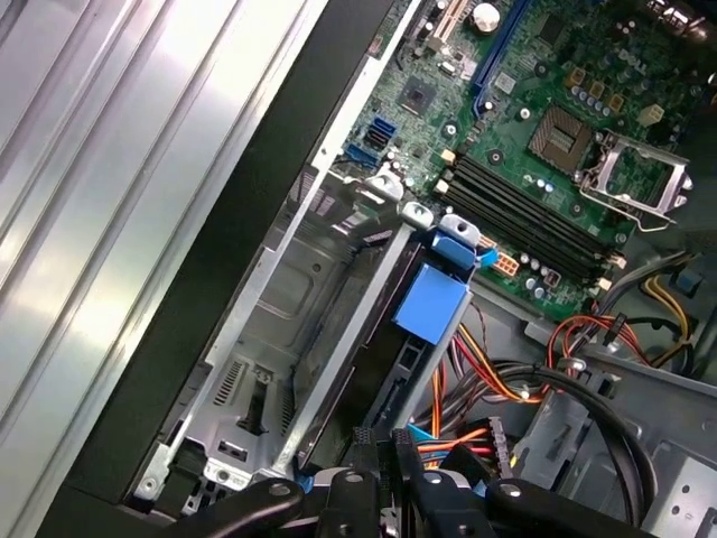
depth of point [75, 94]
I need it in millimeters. 295 mm
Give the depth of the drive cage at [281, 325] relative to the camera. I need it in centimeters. 31.7 cm
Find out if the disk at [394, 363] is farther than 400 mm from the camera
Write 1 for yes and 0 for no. 0
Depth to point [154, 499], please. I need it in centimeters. 15.0 cm
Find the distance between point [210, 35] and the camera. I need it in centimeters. 30.7 cm
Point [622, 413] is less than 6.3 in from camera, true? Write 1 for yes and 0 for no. 0
